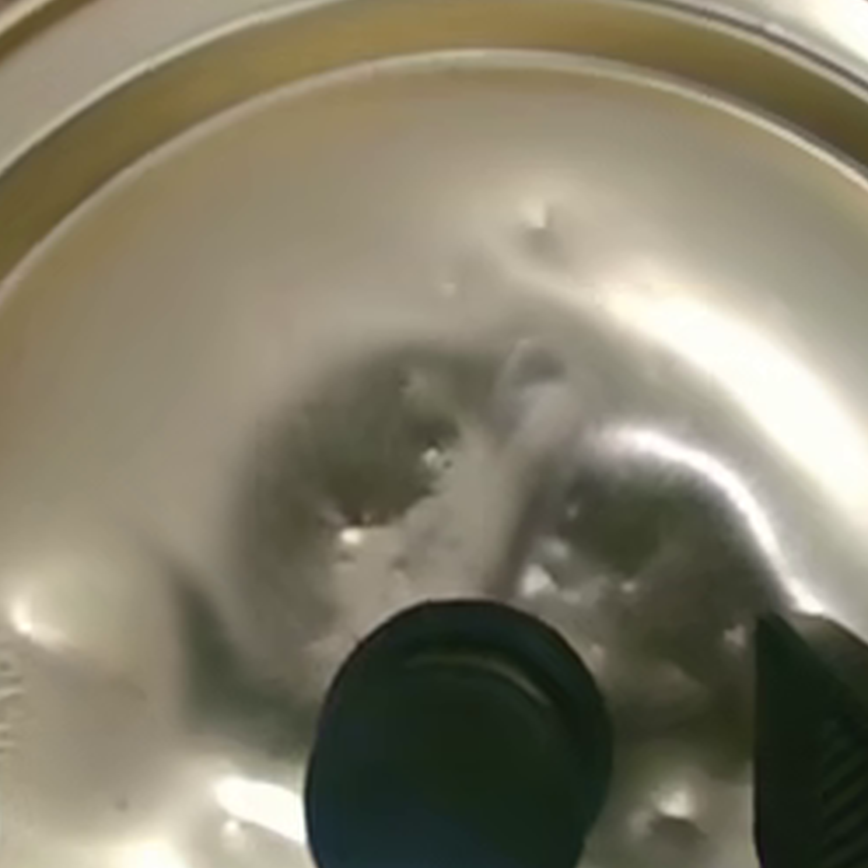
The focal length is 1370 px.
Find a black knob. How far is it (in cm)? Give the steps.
Location: (456, 778)
Edge pixels: (319, 715), (588, 832)
Size in the image = sqrt((588 - 319)**2 + (832 - 715)**2) = 293 px
True size ~ 2.4 cm
Depth = focal length * true size / size in the image = 1370 * 2.4 / 293 = 11.2 cm
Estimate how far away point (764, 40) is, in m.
0.14
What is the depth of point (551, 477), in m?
0.13
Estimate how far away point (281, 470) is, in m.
0.14
